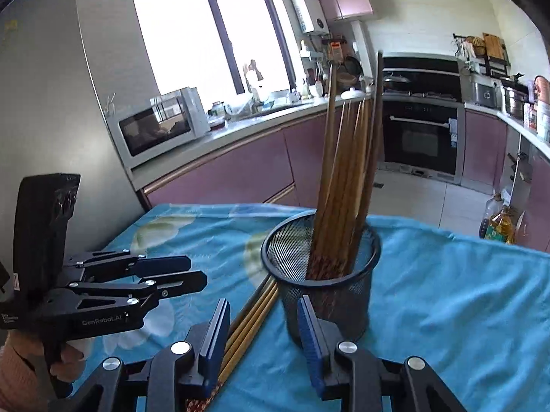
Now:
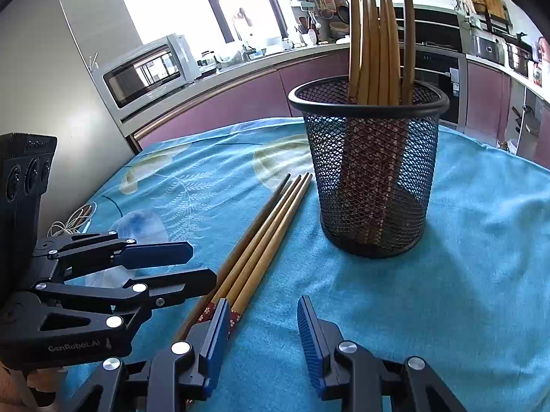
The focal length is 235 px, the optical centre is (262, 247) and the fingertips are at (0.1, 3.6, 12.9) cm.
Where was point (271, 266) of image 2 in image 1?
[247, 351]
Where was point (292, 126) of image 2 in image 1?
[280, 219]
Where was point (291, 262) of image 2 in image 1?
[261, 350]
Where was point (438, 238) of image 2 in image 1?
[375, 337]
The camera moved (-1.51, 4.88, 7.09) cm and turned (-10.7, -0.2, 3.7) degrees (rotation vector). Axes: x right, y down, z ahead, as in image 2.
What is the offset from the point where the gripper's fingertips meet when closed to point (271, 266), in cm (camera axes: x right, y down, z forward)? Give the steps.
Same point in image 1: (247, 351)
Lens distortion: too large to triangulate
Depth by eye: about 16.3 cm
Right of the camera = (x - centre x) * depth / focal length = (271 - 262) * 16.3 / 235 = 0.6 cm
Down from the camera = (y - centre y) * depth / focal length = (266 - 247) * 16.3 / 235 = 1.3 cm
Offset = (right, down, depth) - fingertips = (0.6, 1.3, 16.3) - (0.1, 3.6, 12.9) = (0.5, -2.3, 3.4) cm
If I closed now, would that point be between the fingertips? no
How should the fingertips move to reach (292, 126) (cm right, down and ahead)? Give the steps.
Same point in image 1: (280, 219)
Lens distortion: too large to triangulate
Depth by eye: about 29.3 cm
Right of the camera: about 4.2 cm
Down from the camera: about -16.8 cm
Offset = (right, down, depth) - fingertips = (4.2, -16.8, 29.3) - (0.1, 3.6, 12.9) = (4.1, -20.4, 16.4) cm
If I closed now, would that point be between the fingertips? no
